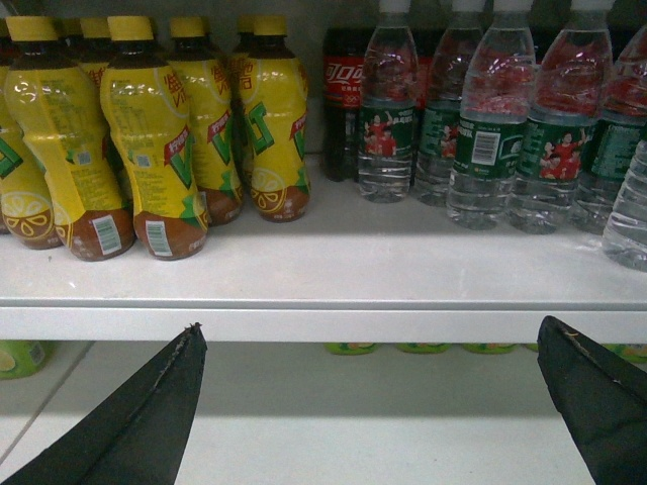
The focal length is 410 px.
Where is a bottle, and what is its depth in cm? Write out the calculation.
Location: (145, 101)
Opposite edges: (116, 145), (187, 126)
Apparent size = sqrt((187 - 116)^2 + (145 - 126)^2) = 73 px
True size ≈ 5.8 cm
Depth = focal length * true size / apparent size = 410 * 5.8 / 73 = 32.6 cm
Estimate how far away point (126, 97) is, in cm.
30.5
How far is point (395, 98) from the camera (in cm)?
43.6
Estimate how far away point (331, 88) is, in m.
0.495
